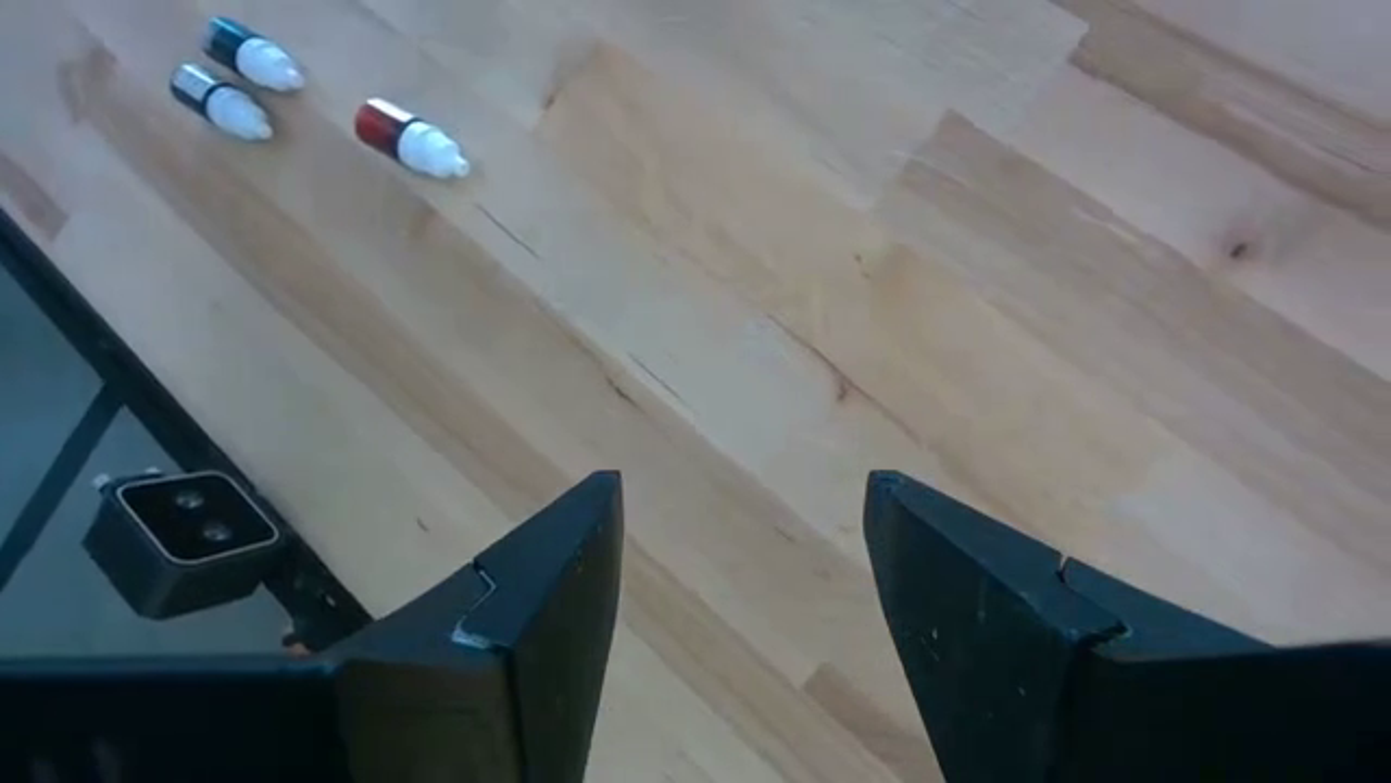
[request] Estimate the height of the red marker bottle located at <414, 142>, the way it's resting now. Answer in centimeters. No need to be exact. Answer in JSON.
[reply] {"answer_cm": 2}
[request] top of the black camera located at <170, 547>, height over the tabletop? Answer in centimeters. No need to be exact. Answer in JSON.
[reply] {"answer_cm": 5}
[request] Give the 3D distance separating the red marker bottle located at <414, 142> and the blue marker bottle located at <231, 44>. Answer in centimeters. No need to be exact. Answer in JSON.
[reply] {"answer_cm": 11}
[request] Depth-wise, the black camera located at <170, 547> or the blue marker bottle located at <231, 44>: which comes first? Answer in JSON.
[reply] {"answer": "black camera"}
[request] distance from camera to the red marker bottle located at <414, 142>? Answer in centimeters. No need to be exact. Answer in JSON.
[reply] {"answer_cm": 26}
